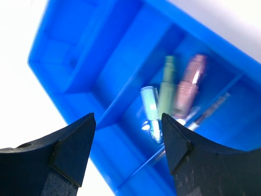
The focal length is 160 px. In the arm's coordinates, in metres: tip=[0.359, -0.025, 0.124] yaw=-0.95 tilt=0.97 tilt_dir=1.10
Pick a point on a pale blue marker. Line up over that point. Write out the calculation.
Pale blue marker: pixel (151, 109)
Spot straight below the gripper: (161, 108)
Gap right in the image ~ -0.017 m
Gap up in the image ~ -0.003 m
Image right, in the arm's axes = (cos(yaw), sin(yaw)) = (cos(-0.95), sin(-0.95)) = (0.582, -0.813)
Image up, in the arm's axes = (-sin(yaw), cos(yaw)) = (0.813, 0.582)
Move = gap right * image right + gap up * image up = -0.017 * (0.582, -0.813) + (-0.003) * (0.813, 0.582) = (-0.012, 0.012) m
New position = tip + move = (0.359, -0.025) + (-0.012, 0.012) = (0.347, -0.013) m
Distance to move = sqrt((-0.012)**2 + 0.012**2) = 0.017 m
Already lined up (within 0.02 m)? 0.017 < 0.02, so yes
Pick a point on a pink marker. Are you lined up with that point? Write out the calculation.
Pink marker: pixel (189, 86)
Spot straight below the gripper: (161, 108)
Gap right in the image ~ 0.032 m
Gap up in the image ~ 0.030 m
Image right, in the arm's axes = (cos(yaw), sin(yaw)) = (cos(-0.95), sin(-0.95)) = (0.582, -0.813)
Image up, in the arm's axes = (-sin(yaw), cos(yaw)) = (0.813, 0.582)
Move = gap right * image right + gap up * image up = 0.032 * (0.582, -0.813) + 0.030 * (0.813, 0.582) = (0.043, -0.009) m
New position = tip + move = (0.359, -0.025) + (0.043, -0.009) = (0.402, -0.034) m
Distance to move = sqrt(0.043**2 + (-0.009)**2) = 0.044 m
Lined up (within 0.02 m)? 0.044 >= 0.02, so no
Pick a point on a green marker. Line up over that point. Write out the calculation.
Green marker: pixel (166, 87)
Spot straight below the gripper: (161, 108)
Gap right in the image ~ 0.005 m
Gap up in the image ~ 0.027 m
Image right, in the arm's axes = (cos(yaw), sin(yaw)) = (cos(-0.95), sin(-0.95)) = (0.582, -0.813)
Image up, in the arm's axes = (-sin(yaw), cos(yaw)) = (0.813, 0.582)
Move = gap right * image right + gap up * image up = 0.005 * (0.582, -0.813) + 0.027 * (0.813, 0.582) = (0.025, 0.012) m
New position = tip + move = (0.359, -0.025) + (0.025, 0.012) = (0.384, -0.013) m
Distance to move = sqrt(0.025**2 + 0.012**2) = 0.028 m
Already lined up (within 0.02 m)? 0.028 >= 0.02, so no
